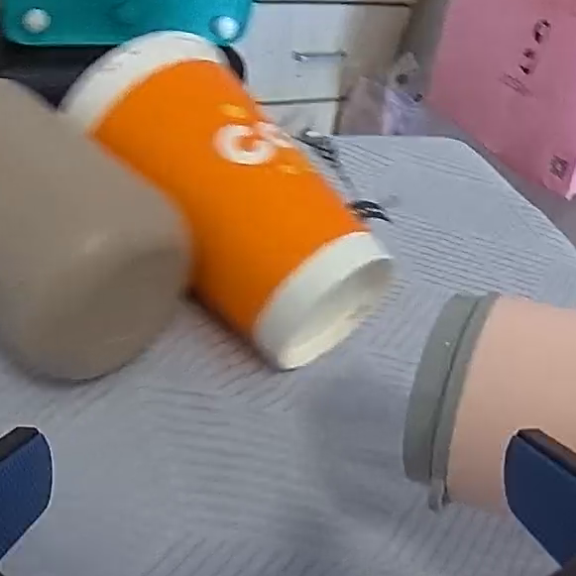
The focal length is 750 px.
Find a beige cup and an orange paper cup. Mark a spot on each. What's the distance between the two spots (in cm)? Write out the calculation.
Beige cup: at (40, 237), depth ≈ 22.3 cm
Orange paper cup: at (253, 192), depth ≈ 26.9 cm
Difference across the image ≈ 6.8 cm
Depth difference = 26.9 - 22.3 = 4.6 cm
Total distance = √(difference across the image² + depth difference²) = √(6.8² + 4.6²) = 8.2 cm
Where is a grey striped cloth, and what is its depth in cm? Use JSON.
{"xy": [223, 445], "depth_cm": 25.5}
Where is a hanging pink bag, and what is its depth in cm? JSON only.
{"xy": [535, 68], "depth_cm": 89.3}
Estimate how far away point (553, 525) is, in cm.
12.2
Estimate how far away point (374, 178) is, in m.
0.41
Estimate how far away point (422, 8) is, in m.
1.17
